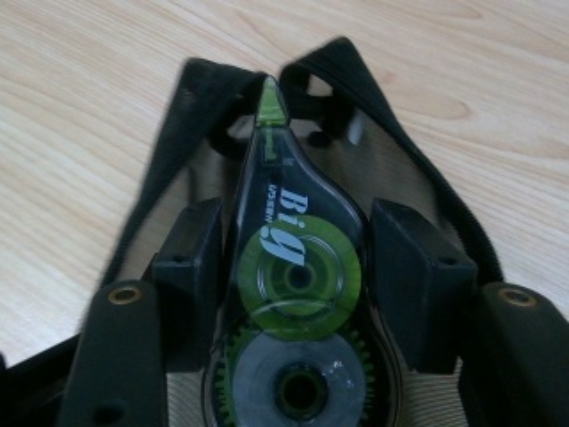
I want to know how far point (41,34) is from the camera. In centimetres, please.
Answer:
22.3 cm
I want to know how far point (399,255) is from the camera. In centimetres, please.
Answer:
8.4 cm
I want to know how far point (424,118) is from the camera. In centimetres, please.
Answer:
19.7 cm
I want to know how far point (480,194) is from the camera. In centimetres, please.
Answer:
18.3 cm
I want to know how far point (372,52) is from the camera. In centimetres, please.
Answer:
21.3 cm
